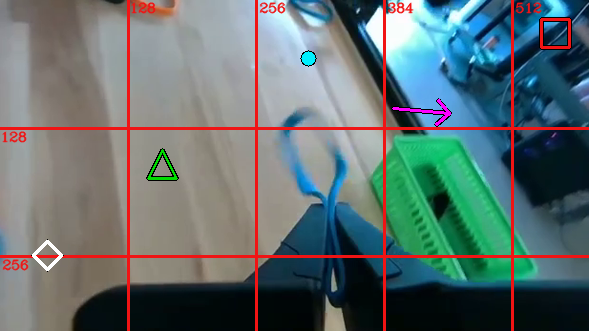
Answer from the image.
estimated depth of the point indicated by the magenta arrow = 236.7 cm
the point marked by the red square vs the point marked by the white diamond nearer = the point marked by the white diamond
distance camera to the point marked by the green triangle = 22.8 cm
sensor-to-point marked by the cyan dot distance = 37.9 cm
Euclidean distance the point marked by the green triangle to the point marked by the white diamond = 8.5 cm
